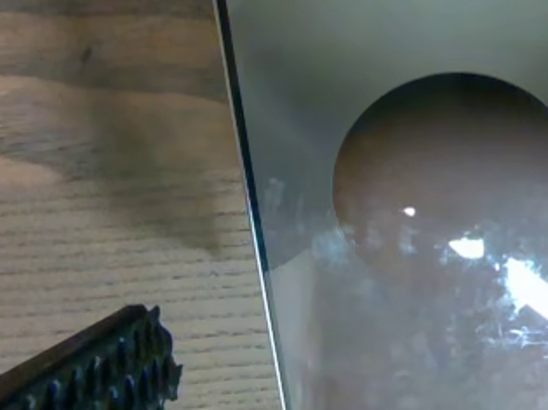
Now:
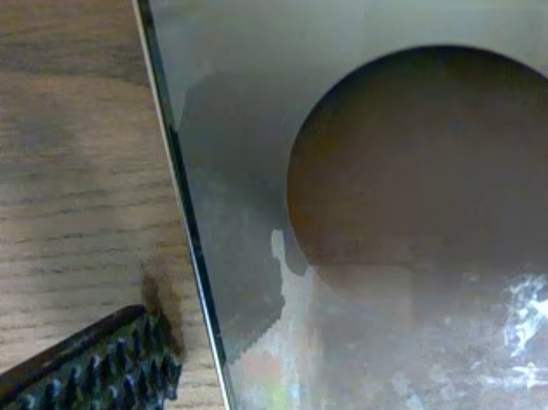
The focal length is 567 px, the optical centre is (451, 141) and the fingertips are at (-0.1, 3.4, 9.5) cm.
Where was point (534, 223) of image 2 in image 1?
[527, 212]
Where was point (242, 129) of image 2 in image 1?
[301, 137]
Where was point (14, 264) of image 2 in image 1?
[104, 245]
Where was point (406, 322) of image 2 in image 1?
[424, 293]
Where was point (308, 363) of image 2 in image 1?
[344, 328]
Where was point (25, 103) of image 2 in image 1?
[122, 114]
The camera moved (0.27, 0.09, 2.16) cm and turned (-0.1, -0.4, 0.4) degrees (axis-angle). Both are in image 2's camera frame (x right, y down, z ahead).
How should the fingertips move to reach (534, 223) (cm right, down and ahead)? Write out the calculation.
Same point in image 1: (527, 212)
Lens distortion: small
Without the rotation = (527, 212) rotated by (0.1, 0.4, -0.4) degrees = (532, 211)
Disparity in y = 211 - 223 = -12 px
Pixels from centre = 211 - 141 = 70 px
Depth = (focal length * move down - pixels from centre * move ahead) / disparity = (567 * 0.09 - 70 * 2.16) / (-12) = (51.03 - 151.2) / (-12) = -100.17 / (-12) = 8.3 cm
Right of the camera = (x - centre x) * depth / focal length = (534 - 451) * 8.3 / 567 = 1.2 cm
Down from the camera = (y - centre y) * depth / focal length = (223 - 141) * 8.3 / 567 = 1.2 cm
From the fingertips = (right, down, depth) - fingertips = (1.2, 1.2, 8.3) - (-0.1, 3.4, 9.5) = (1.3, -2.2, -1.2) cm
Between the fingers? no
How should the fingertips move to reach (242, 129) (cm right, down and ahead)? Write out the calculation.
Same point in image 1: (301, 137)
Lens distortion: small
Without the rotation = (301, 137) rotated by (0.1, 0.4, -0.4) degrees = (305, 137)
Disparity in x = 305 - 242 = 63 px
Pixels from centre = 305 - 451 = -146 px
Depth = (focal length * move right - pixels from centre * move ahead) / disparity = (567 * 0.27 - (-146) * 2.16) / 63 = (153.09 - (-315.36)) / 63 = 468.45 / 63 = 7.4 cm
Right of the camera = (x - centre x) * depth / focal length = (242 - 451) * 7.4 / 567 = -2.7 cm
Down from the camera = (y - centre y) * depth / focal length = (129 - 141) * 7.4 / 567 = -0.2 cm
From the fingertips = (right, down, depth) - fingertips = (-2.7, -0.2, 7.4) - (-0.1, 3.4, 9.5) = (-2.6, -3.6, -2.1) cm
Between the fingers? no
